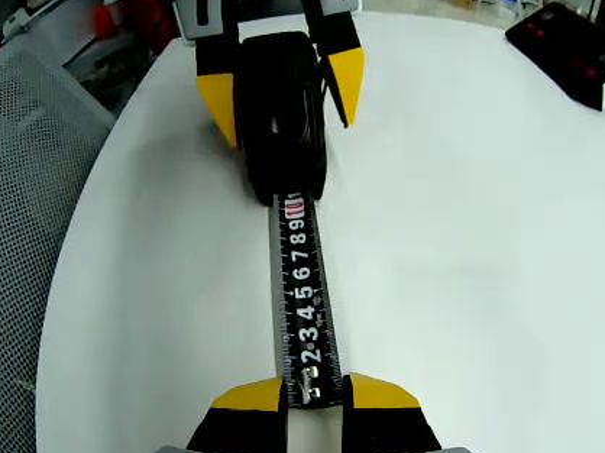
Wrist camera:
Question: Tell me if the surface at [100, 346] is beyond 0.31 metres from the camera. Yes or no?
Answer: no

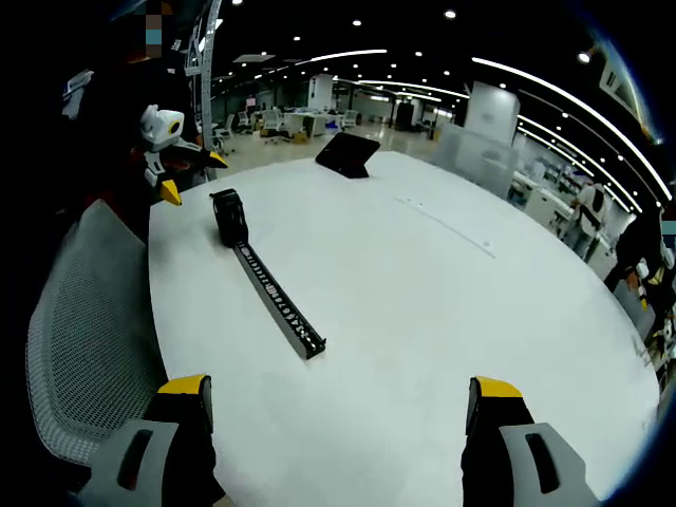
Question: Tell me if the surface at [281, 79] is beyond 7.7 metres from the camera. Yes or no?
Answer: no

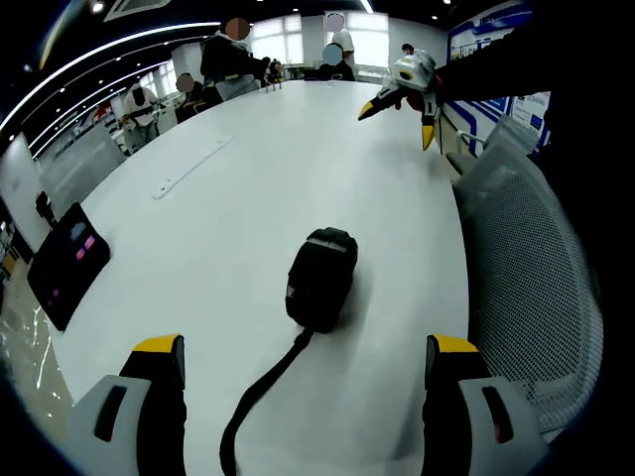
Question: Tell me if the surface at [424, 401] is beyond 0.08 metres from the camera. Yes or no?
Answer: yes

